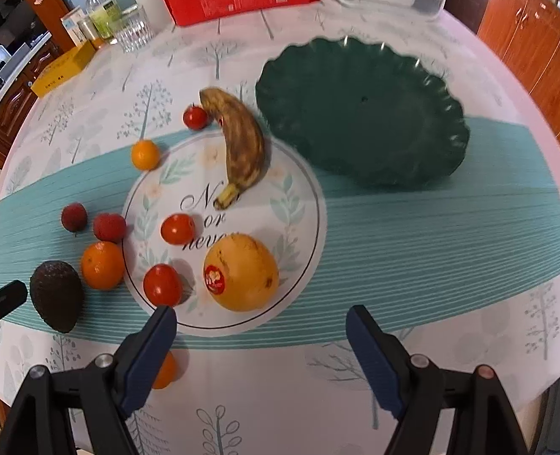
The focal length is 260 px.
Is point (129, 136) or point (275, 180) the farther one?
point (129, 136)

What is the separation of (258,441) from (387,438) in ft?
0.36

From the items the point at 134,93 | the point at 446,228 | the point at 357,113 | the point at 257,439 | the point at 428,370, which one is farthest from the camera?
the point at 134,93

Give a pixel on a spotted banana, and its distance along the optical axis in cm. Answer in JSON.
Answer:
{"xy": [240, 137], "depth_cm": 21.7}

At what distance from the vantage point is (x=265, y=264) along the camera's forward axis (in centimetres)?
16.4

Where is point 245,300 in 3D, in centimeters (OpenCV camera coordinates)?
(-2.2, 4.7, 16.0)

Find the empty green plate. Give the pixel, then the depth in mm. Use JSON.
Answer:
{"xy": [361, 115], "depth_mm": 247}

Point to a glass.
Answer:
(133, 34)

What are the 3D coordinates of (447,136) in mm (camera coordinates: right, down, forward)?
(177, -96, 218)

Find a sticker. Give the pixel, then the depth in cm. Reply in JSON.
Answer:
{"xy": [214, 280], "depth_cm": 15.9}

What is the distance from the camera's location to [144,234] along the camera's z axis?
225 mm

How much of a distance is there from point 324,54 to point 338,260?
262 mm

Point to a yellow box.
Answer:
(63, 67)

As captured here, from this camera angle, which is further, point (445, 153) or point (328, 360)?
point (445, 153)

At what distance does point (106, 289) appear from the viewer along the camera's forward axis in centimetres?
19.2

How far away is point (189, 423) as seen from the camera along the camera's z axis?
6.42 inches

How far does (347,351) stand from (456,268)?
12.5 centimetres

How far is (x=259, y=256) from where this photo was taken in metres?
0.16

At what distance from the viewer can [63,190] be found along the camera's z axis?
258 millimetres

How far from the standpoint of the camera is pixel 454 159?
203 millimetres

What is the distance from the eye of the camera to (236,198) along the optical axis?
22.9 cm

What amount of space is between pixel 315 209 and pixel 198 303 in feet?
0.42
